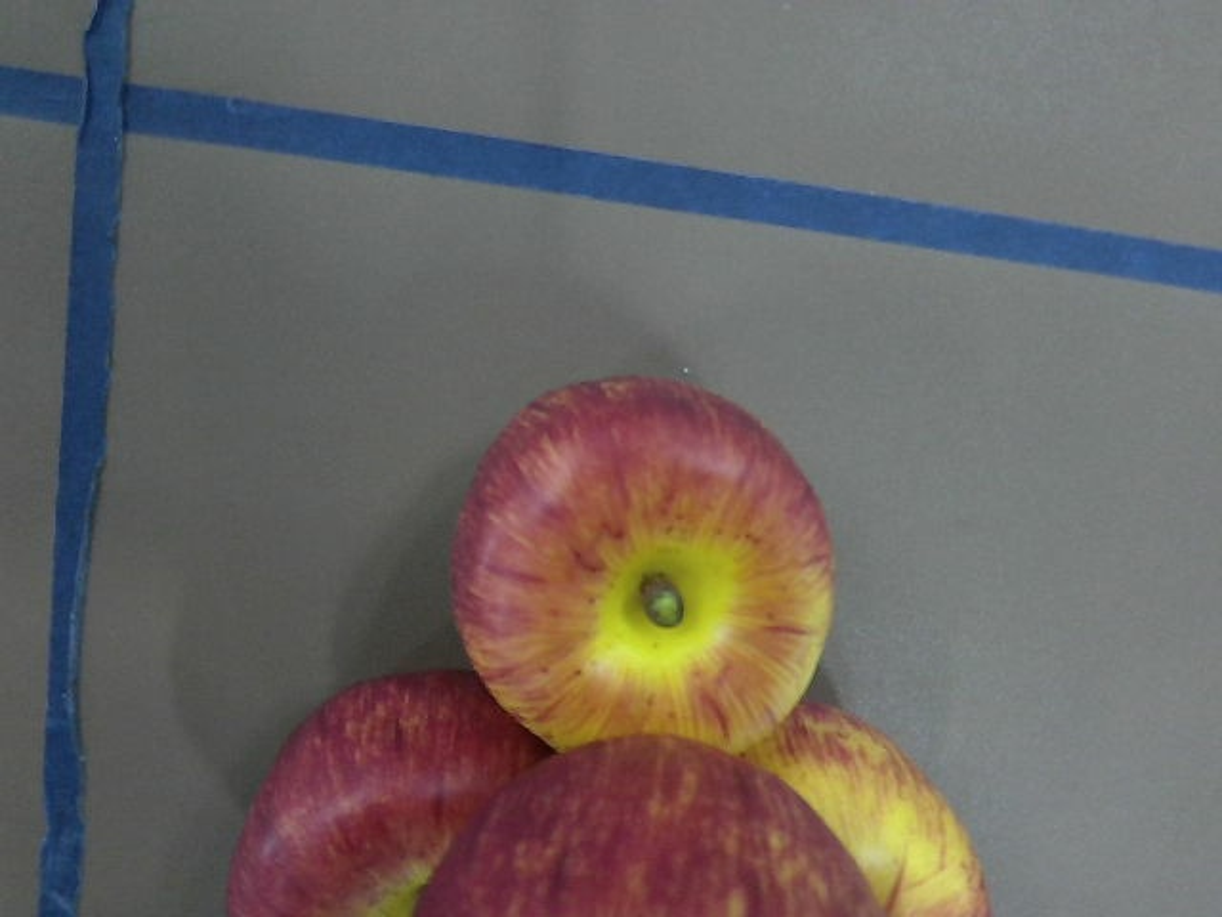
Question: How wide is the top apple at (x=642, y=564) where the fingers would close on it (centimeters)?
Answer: 6.2 centimeters

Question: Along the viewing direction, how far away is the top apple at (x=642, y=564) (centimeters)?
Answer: 14.1 centimeters

